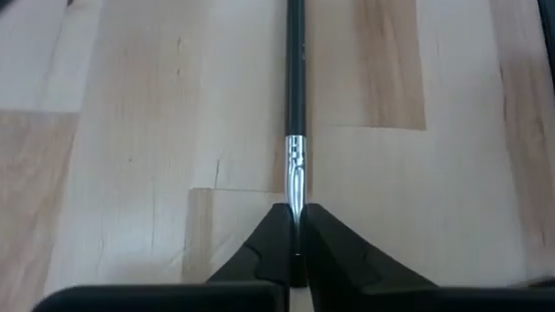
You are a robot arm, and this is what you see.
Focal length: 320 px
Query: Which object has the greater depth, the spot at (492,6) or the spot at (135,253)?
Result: the spot at (492,6)
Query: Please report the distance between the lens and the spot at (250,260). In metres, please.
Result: about 0.066 meters
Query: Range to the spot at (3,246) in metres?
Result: about 0.100 meters
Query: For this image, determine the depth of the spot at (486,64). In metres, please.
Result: about 0.121 meters
